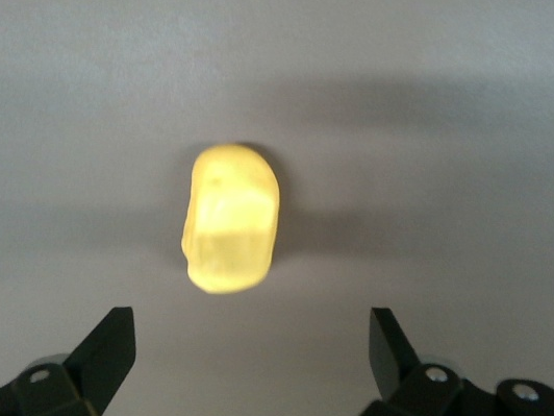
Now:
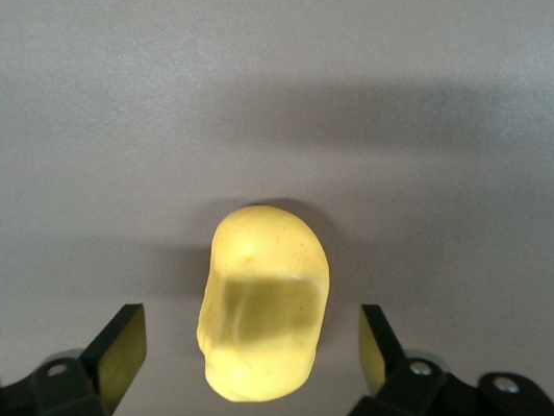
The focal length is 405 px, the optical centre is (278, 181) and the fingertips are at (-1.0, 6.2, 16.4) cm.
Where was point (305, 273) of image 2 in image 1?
[260, 191]
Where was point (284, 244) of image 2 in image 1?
[243, 168]
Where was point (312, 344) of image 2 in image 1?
[268, 247]
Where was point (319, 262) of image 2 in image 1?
[270, 183]
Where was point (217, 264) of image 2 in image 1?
[195, 187]
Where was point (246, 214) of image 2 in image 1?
[214, 148]
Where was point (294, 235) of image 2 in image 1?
[250, 162]
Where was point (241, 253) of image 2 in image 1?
[213, 177]
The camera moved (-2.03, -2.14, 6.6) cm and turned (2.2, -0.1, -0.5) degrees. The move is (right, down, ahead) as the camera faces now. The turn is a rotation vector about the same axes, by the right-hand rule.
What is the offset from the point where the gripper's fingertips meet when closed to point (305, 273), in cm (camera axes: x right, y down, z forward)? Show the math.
In image 1: (260, 191)
Lens distortion: small
With the camera's turn undone = (260, 191) rotated by (-2.2, 0.1, 0.5) degrees = (261, 206)
Shift in y = 206 − 273 = -67 px
Pixels from centre = 206 − 181 = 25 px
Depth = (focal length × move down − pixels from centre × move ahead) ÷ shift = (405 × (-2.14) − 25 × 6.6) ÷ (-67) = (-866.7 − 165) ÷ (-67) = -1031.7 ÷ (-67) = 15.4 cm
Right of the camera = (x − centre x) × depth ÷ focal length = (305 − 278) × 15.4 ÷ 405 = 1.0 cm
Down from the camera = (y − centre y) × depth ÷ focal length = (273 − 181) × 15.4 ÷ 405 = 3.5 cm
From the fingertips = (right, down, depth) − fingertips = (1.0, 3.5, 15.4) − (-1.0, 6.2, 16.4) = (2.0, -2.7, -1.0) cm
Between the fingers? no
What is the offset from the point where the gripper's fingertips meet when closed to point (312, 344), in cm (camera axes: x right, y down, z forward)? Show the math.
In image 1: (268, 247)
Lens distortion: small
With the camera's turn undone = (268, 247) rotated by (-2.2, 0.1, 0.5) degrees = (268, 263)
Shift in y = 263 − 344 = -81 px
Pixels from centre = 263 − 181 = 82 px
Depth = (focal length × move down − pixels from centre × move ahead) ÷ shift = (405 × (-2.14) − 82 × 6.6) ÷ (-81) = (-866.7 − 541.2) ÷ (-81) = -1407.9 ÷ (-81) = 17.4 cm
Right of the camera = (x − centre x) × depth ÷ focal length = (312 − 278) × 17.4 ÷ 405 = 1.5 cm
Down from the camera = (y − centre y) × depth ÷ focal length = (344 − 181) × 17.4 ÷ 405 = 7.0 cm
From the fingertips = (right, down, depth) − fingertips = (1.5, 7.0, 17.4) − (-1.0, 6.2, 16.4) = (2.5, 0.8, 1.0) cm
Between the fingers? maybe
